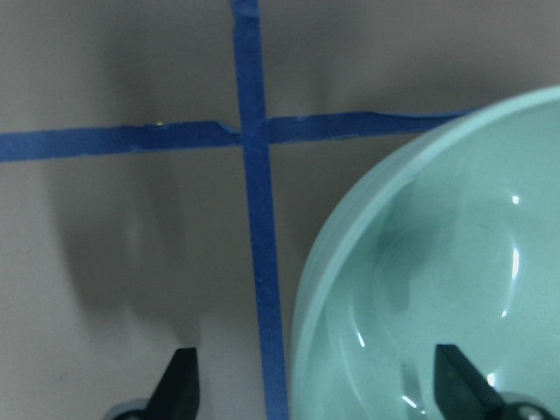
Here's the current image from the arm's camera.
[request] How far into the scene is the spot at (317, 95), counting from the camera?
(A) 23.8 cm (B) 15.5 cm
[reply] (B) 15.5 cm
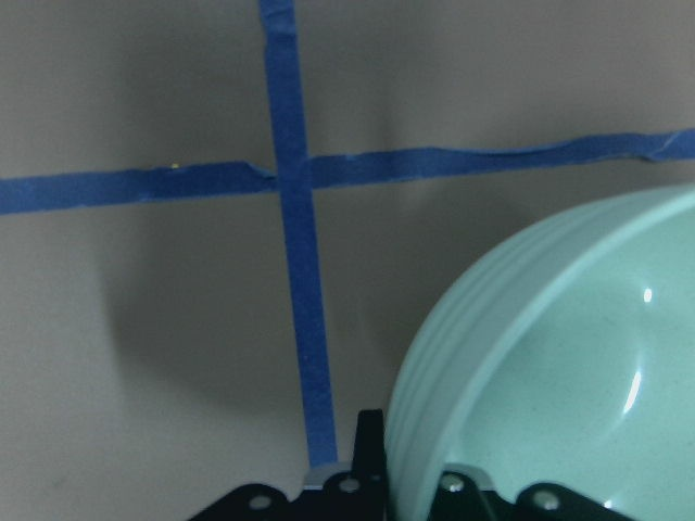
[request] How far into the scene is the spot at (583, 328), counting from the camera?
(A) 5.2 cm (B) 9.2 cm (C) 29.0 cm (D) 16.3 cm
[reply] (D) 16.3 cm
